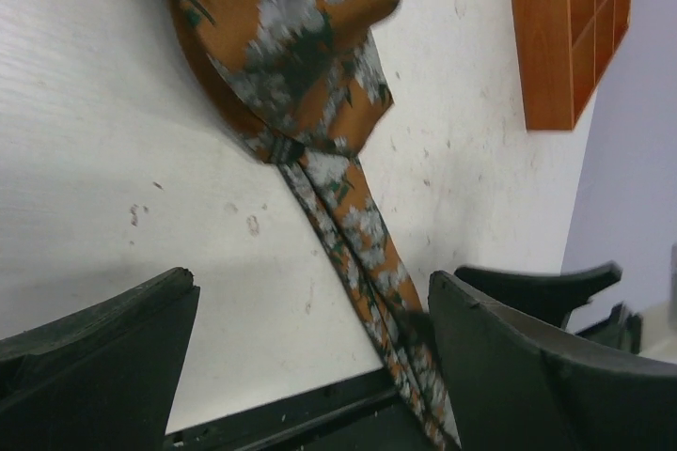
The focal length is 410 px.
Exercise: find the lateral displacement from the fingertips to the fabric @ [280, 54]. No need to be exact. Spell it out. one centimetre left
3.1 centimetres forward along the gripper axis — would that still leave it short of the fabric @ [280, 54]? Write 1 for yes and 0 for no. 1
